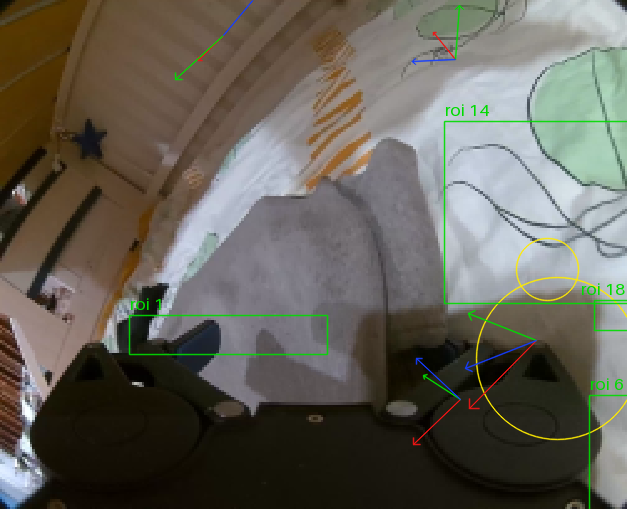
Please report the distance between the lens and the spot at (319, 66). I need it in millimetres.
617

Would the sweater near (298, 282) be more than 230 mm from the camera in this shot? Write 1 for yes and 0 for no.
0

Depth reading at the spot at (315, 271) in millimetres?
140

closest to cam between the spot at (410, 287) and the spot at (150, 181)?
spot at (410, 287)

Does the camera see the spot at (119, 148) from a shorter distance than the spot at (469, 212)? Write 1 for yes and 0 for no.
0

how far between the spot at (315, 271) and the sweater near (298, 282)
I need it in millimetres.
13

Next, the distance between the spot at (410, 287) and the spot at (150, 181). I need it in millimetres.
1603

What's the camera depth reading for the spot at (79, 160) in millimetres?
1135

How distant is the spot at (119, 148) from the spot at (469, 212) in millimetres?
1626

